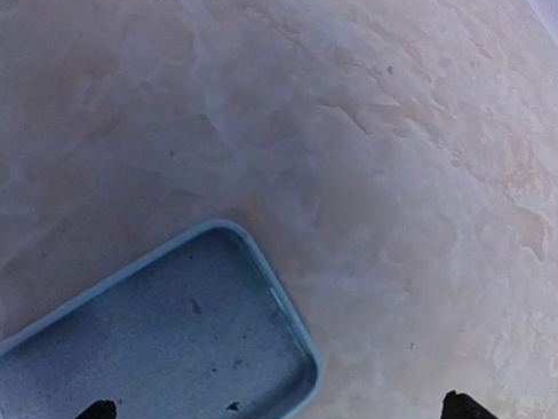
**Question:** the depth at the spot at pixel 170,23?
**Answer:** approx. 14.9 centimeters

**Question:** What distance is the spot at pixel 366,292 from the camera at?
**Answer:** approx. 16.4 centimeters

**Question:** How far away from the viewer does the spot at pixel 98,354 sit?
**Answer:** approx. 11.8 centimeters

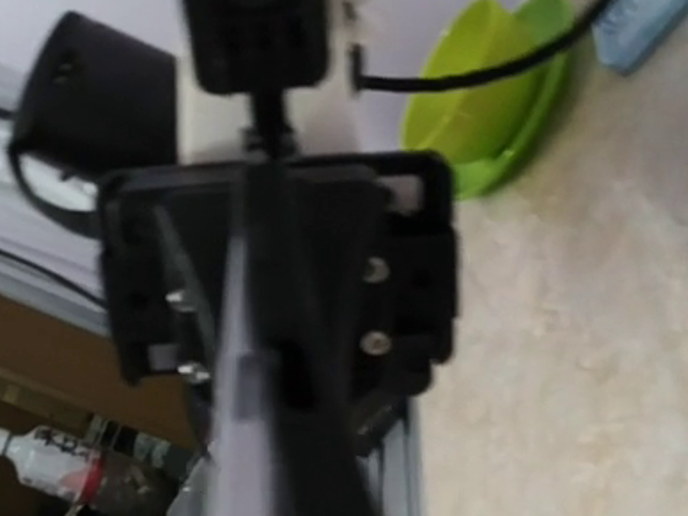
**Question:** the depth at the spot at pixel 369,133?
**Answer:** approx. 79.0 centimeters

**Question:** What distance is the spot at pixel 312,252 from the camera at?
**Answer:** approx. 20.9 centimeters

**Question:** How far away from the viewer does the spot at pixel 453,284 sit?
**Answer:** approx. 25.2 centimeters

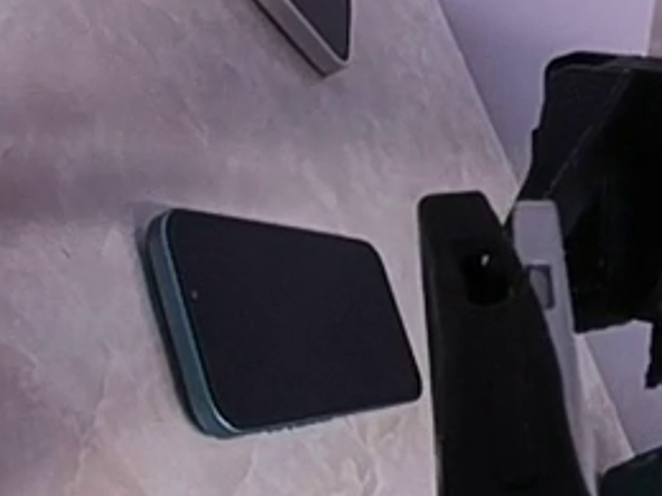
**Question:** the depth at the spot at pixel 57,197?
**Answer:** approx. 24.6 centimeters

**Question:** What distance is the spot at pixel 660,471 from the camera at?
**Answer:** approx. 51.4 centimeters

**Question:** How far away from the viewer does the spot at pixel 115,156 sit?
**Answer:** approx. 27.6 centimeters

